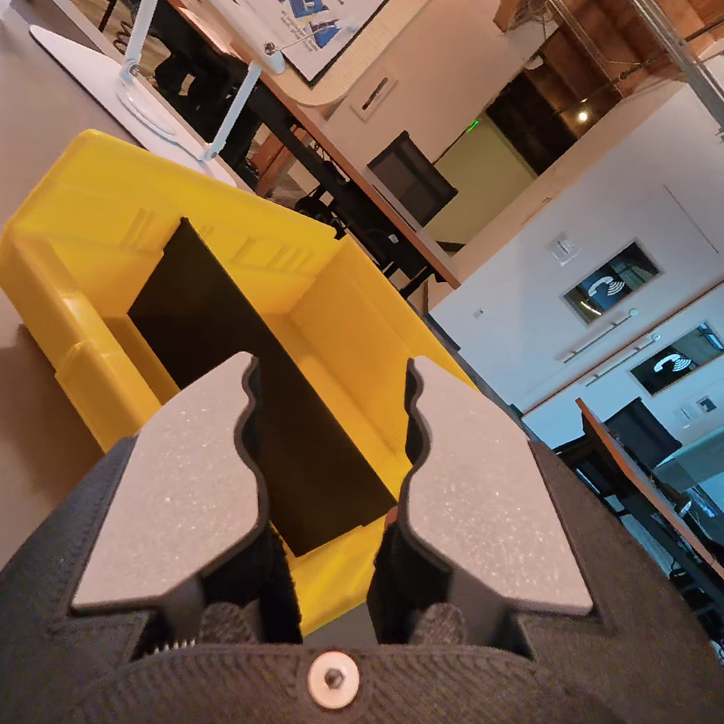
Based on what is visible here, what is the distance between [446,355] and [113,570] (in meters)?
0.352

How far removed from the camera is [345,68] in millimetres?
465

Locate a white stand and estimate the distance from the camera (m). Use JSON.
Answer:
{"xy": [132, 57], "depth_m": 0.534}

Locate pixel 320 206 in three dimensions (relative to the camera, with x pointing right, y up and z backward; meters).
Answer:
(-0.205, 0.725, -2.058)

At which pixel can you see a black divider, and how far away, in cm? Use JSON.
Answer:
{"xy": [304, 449], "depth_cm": 22.3}

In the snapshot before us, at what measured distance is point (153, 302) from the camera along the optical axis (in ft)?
0.814

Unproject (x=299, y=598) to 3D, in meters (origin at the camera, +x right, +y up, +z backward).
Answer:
(-0.026, -0.097, -0.168)

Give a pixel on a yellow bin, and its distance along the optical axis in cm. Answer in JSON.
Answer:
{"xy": [261, 260], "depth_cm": 33.4}

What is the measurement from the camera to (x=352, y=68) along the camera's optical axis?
1.527ft

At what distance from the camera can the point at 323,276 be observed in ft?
1.399

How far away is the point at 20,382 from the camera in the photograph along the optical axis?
0.609ft

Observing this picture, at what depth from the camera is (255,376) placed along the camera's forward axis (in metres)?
0.118

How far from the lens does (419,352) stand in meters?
0.401

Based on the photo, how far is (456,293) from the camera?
4764 mm

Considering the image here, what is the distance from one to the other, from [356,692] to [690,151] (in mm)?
5307
